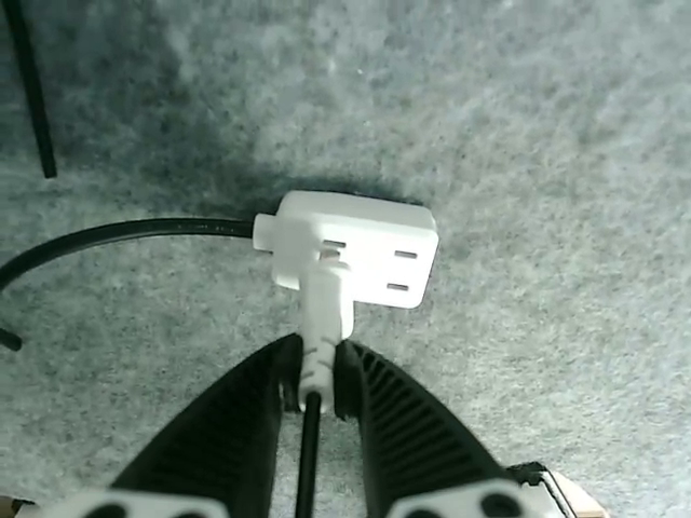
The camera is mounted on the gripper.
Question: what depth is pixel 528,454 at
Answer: 8.6 in

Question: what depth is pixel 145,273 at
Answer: 5.8 in

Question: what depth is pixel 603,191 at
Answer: 5.6 in

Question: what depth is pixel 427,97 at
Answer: 4.8 in

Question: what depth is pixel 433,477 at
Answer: 3.3 in

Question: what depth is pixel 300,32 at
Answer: 4.4 in

